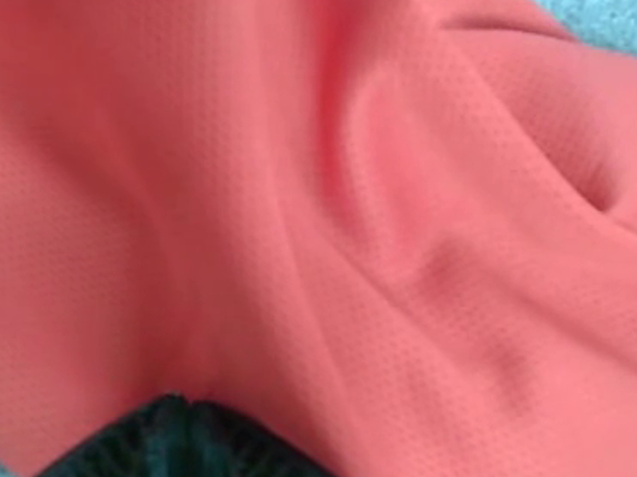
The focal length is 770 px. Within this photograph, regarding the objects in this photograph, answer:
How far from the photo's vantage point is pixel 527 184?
13.2 centimetres

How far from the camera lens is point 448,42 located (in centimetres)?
13.1

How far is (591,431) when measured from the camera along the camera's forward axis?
0.130 m

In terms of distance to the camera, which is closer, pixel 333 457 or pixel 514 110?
pixel 333 457

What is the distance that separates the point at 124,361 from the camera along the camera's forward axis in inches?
4.91

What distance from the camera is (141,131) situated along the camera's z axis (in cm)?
12.2

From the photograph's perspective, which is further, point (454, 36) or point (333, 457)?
point (454, 36)

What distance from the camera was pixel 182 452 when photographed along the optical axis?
11.5cm

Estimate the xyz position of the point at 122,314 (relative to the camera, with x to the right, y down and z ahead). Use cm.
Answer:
(-3.2, 1.2, 12.5)

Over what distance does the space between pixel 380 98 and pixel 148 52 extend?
0.038m

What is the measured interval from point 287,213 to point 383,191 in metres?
0.017

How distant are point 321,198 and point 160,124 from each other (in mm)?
29

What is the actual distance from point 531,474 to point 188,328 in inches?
2.38

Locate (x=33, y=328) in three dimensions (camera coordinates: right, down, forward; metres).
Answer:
(-0.046, 0.014, 0.122)

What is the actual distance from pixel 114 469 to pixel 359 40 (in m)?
0.078

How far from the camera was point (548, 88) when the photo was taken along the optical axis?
13.8 cm

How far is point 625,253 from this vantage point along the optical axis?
0.134 meters

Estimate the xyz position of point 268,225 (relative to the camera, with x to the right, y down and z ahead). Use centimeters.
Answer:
(-0.8, -0.2, 11.8)

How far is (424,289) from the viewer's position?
0.130 m

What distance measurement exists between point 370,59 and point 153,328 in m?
0.057
